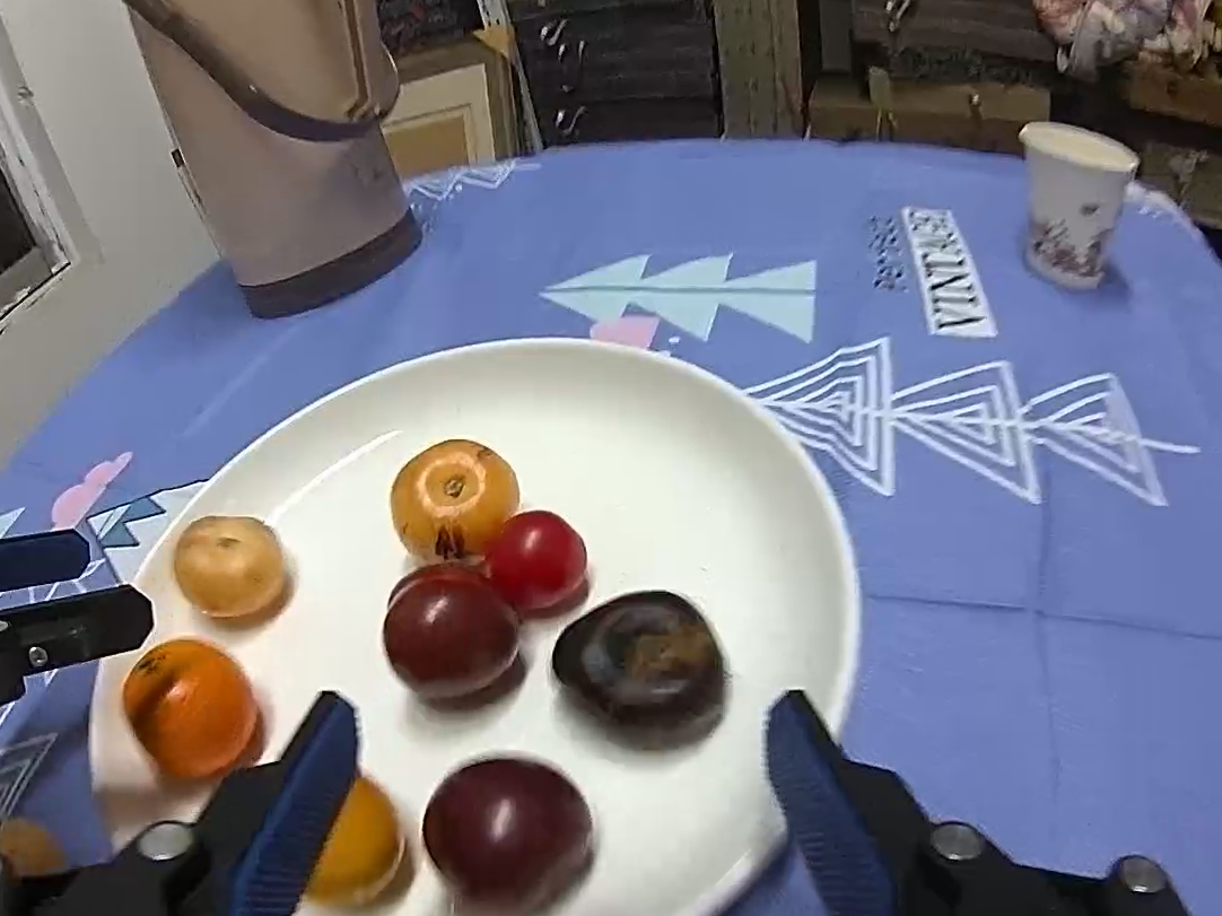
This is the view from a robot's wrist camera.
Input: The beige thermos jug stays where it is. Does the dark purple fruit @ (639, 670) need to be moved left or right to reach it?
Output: Left.
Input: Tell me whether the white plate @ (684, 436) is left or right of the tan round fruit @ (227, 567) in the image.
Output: Right.
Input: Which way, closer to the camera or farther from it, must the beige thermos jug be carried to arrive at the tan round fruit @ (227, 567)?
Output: Closer.
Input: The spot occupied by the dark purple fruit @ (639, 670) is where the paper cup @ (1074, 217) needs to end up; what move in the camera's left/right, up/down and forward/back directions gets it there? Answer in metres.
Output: Left by 0.262 m, down by 0.208 m, back by 0.097 m.
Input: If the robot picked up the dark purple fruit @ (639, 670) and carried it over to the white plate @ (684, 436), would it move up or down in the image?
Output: Up.
